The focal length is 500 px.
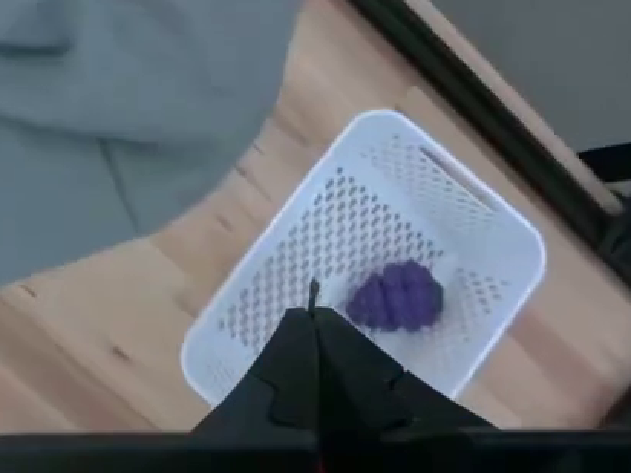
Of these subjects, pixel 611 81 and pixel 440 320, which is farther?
pixel 611 81

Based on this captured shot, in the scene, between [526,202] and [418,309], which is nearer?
[418,309]

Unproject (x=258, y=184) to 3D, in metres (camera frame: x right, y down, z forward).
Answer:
(-0.042, -0.038, 0.358)

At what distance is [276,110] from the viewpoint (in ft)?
1.18

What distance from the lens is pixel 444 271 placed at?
1.258 ft

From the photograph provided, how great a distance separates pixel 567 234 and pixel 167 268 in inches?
12.19

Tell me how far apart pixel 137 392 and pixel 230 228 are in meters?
0.13

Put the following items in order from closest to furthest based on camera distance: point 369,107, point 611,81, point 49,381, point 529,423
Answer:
point 49,381, point 369,107, point 529,423, point 611,81

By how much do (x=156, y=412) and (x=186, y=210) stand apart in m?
0.15

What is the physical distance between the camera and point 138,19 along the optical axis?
0.31 meters

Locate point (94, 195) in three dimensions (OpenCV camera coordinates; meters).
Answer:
(-0.153, -0.029, 0.328)

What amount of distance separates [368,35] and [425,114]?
7.2 centimetres

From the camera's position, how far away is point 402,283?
13.36 inches

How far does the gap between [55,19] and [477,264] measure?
322 mm

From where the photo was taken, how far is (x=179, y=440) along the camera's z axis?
0.112ft

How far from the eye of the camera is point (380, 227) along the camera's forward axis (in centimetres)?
37.5

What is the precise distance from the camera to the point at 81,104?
28.8 cm

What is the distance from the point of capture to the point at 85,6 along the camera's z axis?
0.29 metres

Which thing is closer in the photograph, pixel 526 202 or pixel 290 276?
pixel 290 276

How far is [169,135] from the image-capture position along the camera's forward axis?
31.0cm

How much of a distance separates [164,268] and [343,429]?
11.44 inches

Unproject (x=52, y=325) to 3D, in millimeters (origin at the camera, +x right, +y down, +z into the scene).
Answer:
(-183, 62, 327)

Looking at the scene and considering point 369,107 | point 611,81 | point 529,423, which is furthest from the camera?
point 611,81
